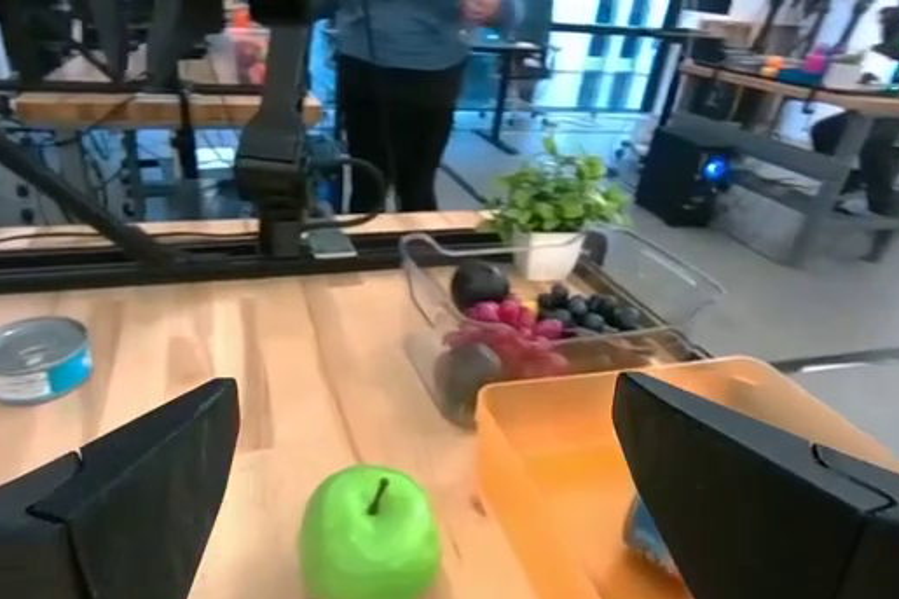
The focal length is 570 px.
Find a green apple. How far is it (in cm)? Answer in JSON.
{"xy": [367, 526], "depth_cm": 29.3}
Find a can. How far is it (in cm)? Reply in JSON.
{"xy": [30, 358], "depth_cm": 45.3}
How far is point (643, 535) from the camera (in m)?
0.332
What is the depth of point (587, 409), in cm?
43.7
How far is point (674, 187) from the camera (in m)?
3.379
